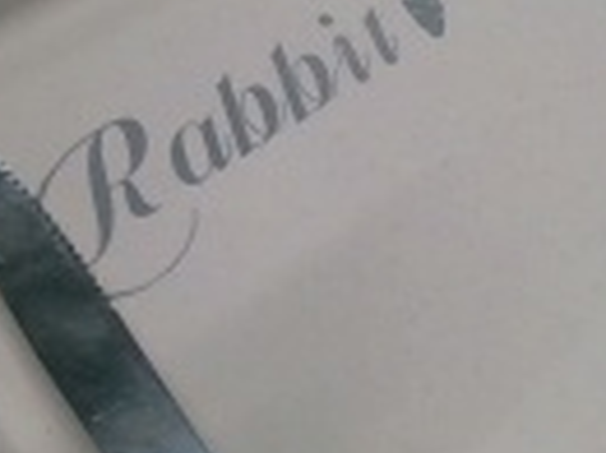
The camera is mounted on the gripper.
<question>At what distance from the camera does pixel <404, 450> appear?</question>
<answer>16.3 cm.</answer>
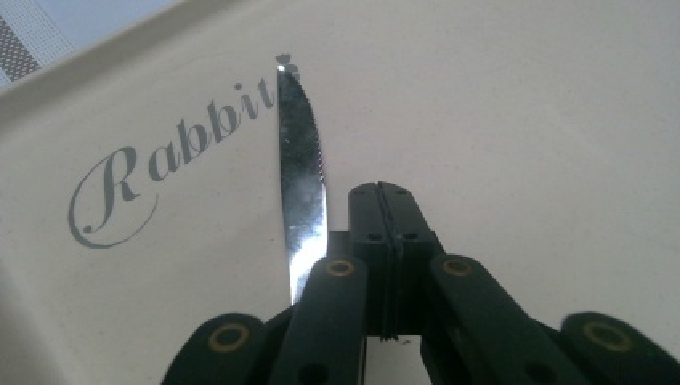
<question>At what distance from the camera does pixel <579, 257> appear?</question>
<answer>12.4 cm.</answer>
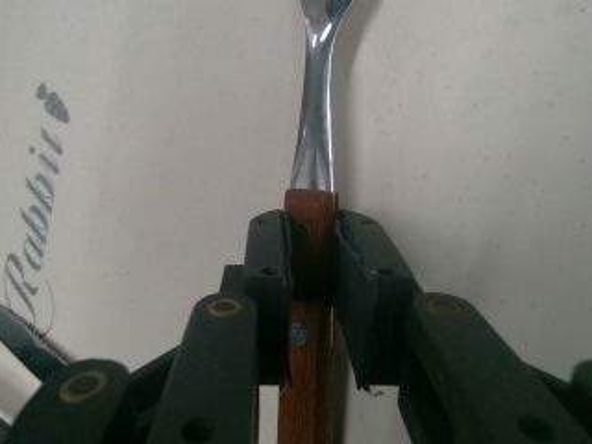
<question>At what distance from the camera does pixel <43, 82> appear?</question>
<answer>14.6 cm.</answer>
